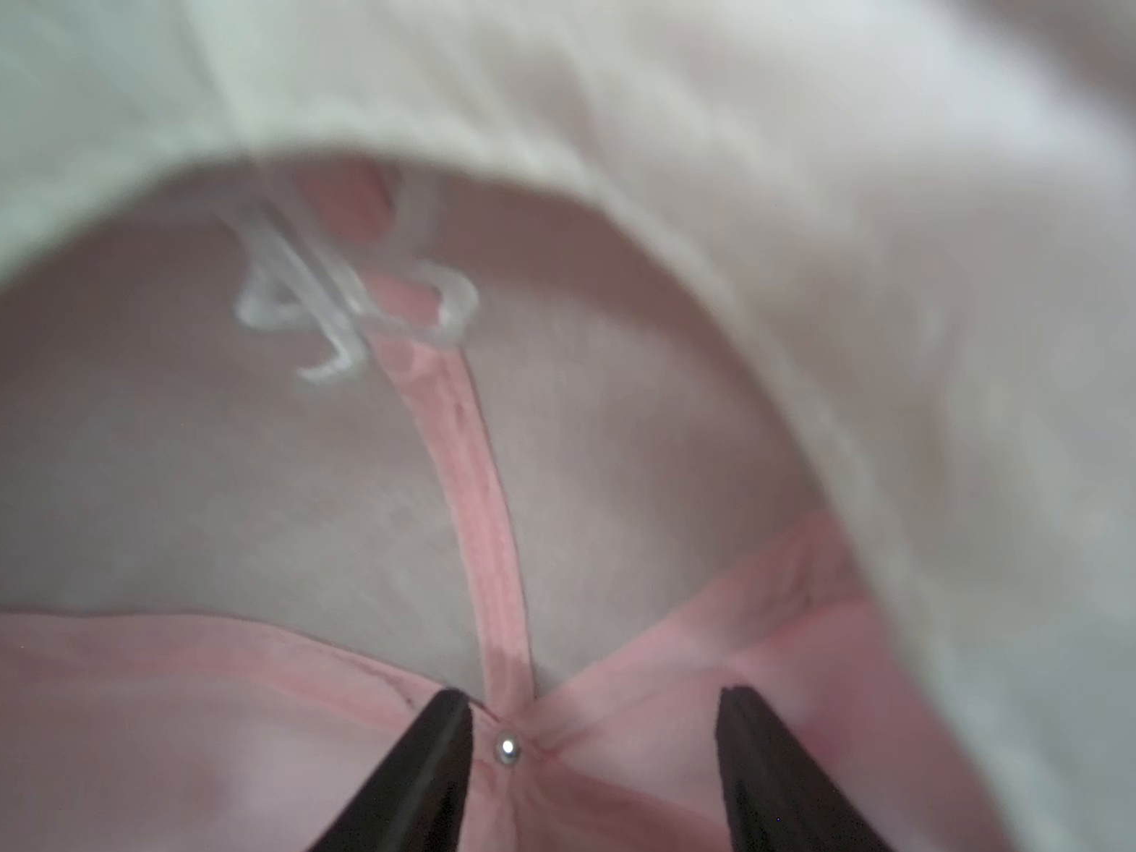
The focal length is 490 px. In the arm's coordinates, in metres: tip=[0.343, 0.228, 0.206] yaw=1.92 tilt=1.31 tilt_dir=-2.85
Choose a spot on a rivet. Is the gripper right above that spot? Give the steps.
Rivet: pixel (507, 745)
Going straight down, the gripper lands at: (551, 759)
Error right in the image: about -0.009 m
Error up in the image: about 0.003 m
Image right, in the arm's axes = (cos(yaw), sin(yaw)) = (cos(1.92), sin(1.92)) = (-0.342, 0.940)
Image up, in the arm's axes = (-sin(yaw), cos(yaw)) = (-0.940, -0.342)
Move = error right * image right + error up * image up = -0.009 * (-0.342, 0.940) + 0.003 * (-0.940, -0.342) = (0.000, -0.009) m
Goal = tip + move = (0.343, 0.228) + (0.000, -0.009) = (0.343, 0.219) m
Length of the move = sqrt(0.000^2 + (-0.009)^2) = 0.009 m
Lined up (within 0.02 m)? 0.009 < 0.02, so yes
